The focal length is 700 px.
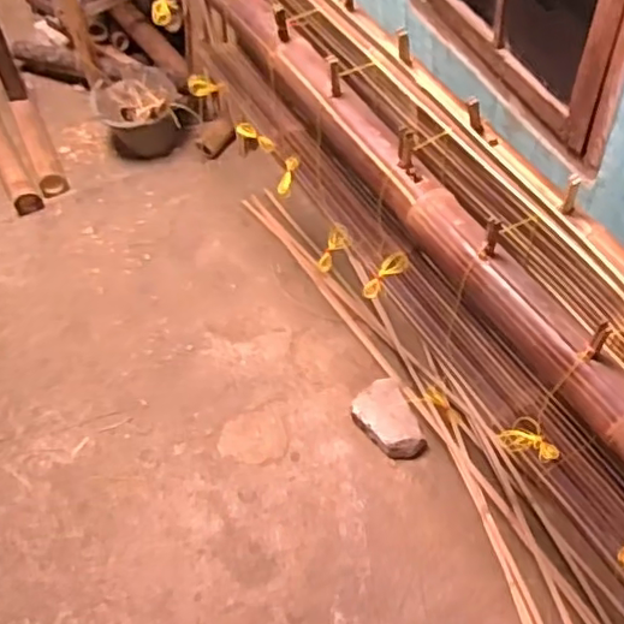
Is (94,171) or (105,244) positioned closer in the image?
(105,244)

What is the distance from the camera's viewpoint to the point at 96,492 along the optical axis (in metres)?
1.704

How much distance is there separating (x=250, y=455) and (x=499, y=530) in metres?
0.636

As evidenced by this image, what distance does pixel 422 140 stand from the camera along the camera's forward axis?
1026 millimetres

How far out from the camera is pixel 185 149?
7.755ft

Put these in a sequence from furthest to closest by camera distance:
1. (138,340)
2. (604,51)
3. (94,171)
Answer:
1. (94,171)
2. (138,340)
3. (604,51)

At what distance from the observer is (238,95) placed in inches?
62.81

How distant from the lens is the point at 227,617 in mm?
1483

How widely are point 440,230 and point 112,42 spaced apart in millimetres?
2080

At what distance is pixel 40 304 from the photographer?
2086 mm

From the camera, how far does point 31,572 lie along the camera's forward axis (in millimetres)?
1582

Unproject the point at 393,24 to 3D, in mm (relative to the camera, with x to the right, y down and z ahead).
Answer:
(215, -691, 1837)

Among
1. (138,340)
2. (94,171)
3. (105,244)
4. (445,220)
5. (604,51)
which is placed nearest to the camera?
(445,220)

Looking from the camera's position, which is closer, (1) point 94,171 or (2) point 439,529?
(2) point 439,529

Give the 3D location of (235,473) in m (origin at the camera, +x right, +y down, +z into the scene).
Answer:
(-0.184, 0.405, 1.703)

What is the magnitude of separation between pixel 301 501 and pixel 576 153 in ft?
3.198

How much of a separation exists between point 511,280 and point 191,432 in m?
1.162

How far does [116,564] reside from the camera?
5.167 ft

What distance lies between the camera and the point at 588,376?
0.752 metres

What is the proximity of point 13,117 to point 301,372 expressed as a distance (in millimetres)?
1411

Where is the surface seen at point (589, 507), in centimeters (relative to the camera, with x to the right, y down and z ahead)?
(42.6, 30.1, 99.1)

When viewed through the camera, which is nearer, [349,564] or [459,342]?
[459,342]

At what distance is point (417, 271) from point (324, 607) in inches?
30.50
